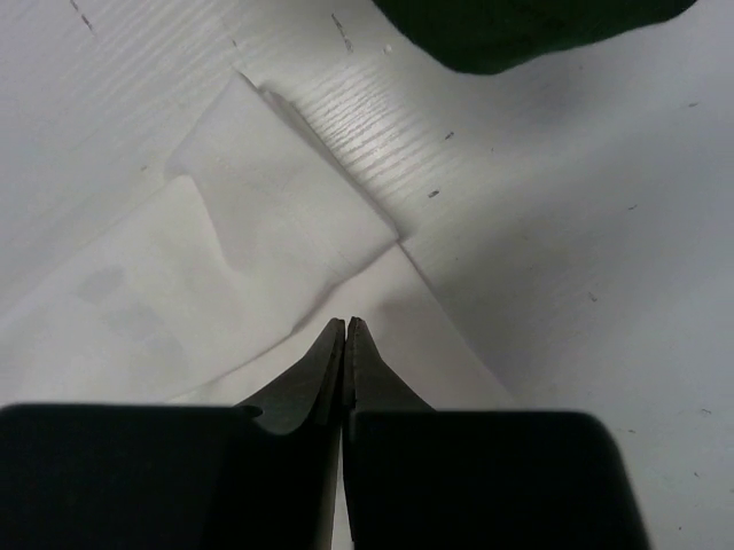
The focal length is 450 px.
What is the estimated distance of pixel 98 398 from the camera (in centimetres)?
20.5

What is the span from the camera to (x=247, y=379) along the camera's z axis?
7.69 inches

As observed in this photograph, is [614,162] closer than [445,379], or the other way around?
[614,162]

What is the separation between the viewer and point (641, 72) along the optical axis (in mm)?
157

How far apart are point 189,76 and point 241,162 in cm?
4.4

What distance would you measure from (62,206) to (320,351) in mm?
150

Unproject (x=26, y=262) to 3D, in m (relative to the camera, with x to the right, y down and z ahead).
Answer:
(-0.150, -0.008, 0.196)

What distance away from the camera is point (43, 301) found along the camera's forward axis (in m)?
0.20

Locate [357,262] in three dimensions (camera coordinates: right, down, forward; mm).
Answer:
(-4, -7, 173)

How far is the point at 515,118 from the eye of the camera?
0.16 meters

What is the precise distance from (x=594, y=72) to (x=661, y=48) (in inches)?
0.89

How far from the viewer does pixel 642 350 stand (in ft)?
0.58

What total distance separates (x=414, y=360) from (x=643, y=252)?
0.10 metres

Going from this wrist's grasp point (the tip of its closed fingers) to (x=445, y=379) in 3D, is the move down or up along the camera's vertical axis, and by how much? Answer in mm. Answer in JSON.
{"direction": "down", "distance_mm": 24}

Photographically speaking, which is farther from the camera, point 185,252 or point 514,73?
point 185,252

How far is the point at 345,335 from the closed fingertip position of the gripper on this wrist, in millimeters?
16

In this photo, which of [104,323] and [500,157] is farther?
[104,323]

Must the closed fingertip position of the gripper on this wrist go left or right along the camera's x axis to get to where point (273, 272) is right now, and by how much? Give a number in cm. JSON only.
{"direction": "left", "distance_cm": 3.2}

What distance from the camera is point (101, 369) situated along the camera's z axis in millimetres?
202

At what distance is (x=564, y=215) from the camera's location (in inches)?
6.65

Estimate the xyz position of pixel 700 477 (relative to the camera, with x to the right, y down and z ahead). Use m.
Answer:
(0.138, 0.081, 0.184)

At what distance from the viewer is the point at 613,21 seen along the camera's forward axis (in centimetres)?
6.8

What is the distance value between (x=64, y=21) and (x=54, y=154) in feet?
0.17

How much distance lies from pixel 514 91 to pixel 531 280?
7.1 cm

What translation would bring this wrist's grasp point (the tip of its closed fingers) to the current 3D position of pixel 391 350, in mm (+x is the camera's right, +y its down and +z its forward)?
(16, 12, 37)
